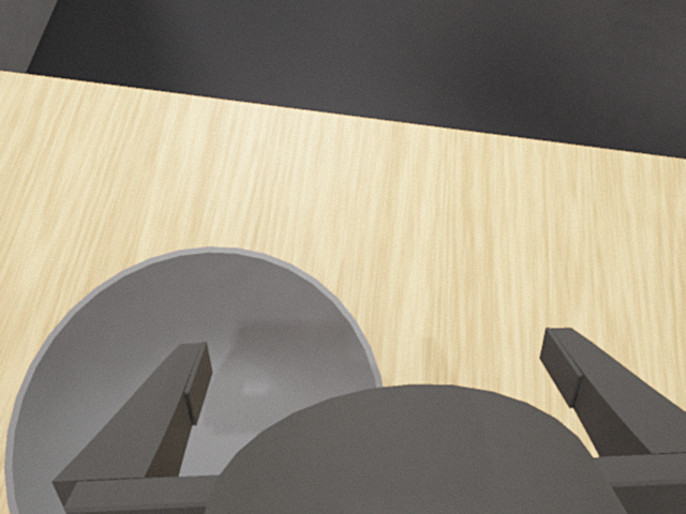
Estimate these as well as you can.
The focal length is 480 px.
Could you estimate how far pixel (533, 402) is from the camera?
Roughly 25.3 centimeters.
What depth would a depth sensor at the camera report for the bowl near (163, 306)?
Roughly 23.8 centimeters.
I'm checking: pixel (386, 115) further than 200 centimeters from the camera?
No.
Figure out whether pixel (36, 419) or pixel (661, 354) is nearer the camera.
Pixel (36, 419).
What distance is there between the bowl near (163, 306) and pixel (386, 115)?
Roughly 98.3 centimeters.
